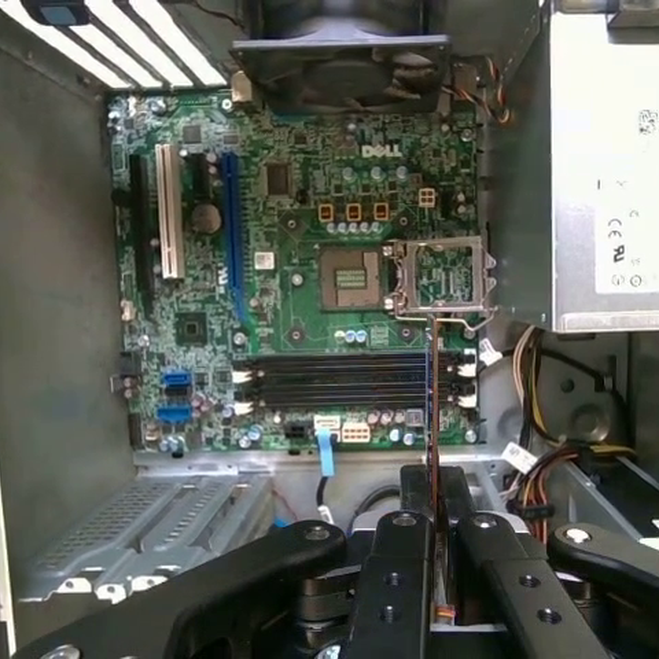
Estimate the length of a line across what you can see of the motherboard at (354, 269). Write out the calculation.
Physical size ≈ 24.5 cm
Edges: (121, 273), (483, 267)
Size in the image = √((483 - 121)² + (273 - 267)²) = 362 px
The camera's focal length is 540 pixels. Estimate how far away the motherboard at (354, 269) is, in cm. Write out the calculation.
Depth = focal length · physical size / size in the image = 540 · 24.5 / 362 = 36.5 cm
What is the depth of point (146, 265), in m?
0.364
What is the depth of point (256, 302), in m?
0.361
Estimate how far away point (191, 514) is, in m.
0.325
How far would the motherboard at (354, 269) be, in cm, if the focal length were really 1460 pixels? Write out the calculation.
Depth = focal length · physical size / size in the image = 1460 · 24.5 / 362 = 98.8 cm
